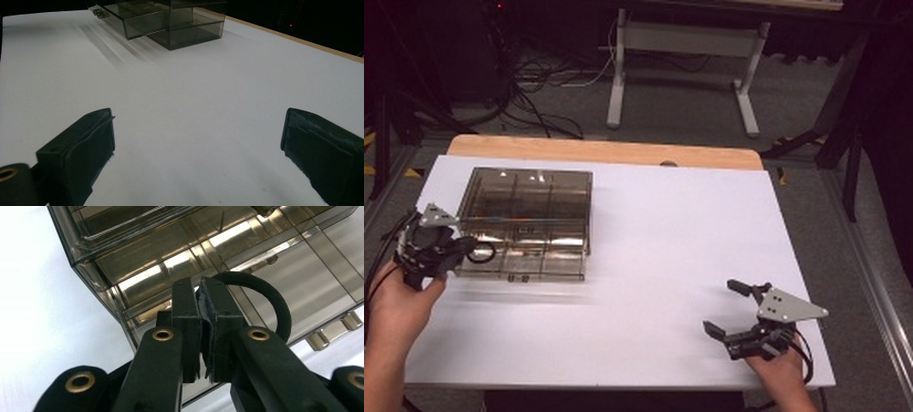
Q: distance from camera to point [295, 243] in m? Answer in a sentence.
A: Its depth is about 0.22m.
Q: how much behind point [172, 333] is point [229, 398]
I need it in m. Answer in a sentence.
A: The gap is 0.10m.
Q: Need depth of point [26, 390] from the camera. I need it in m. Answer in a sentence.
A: It's roughly 0.19m from the lens.
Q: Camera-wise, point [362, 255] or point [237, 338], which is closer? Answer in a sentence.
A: It's point [237, 338].
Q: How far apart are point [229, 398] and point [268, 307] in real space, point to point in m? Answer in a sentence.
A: It's about 0.08m.
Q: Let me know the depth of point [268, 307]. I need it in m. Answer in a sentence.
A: It's roughly 0.20m from the lens.
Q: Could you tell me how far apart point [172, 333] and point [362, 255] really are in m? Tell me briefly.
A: Roughly 0.22m.
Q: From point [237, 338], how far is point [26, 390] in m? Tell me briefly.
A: Straight line: 0.19m.
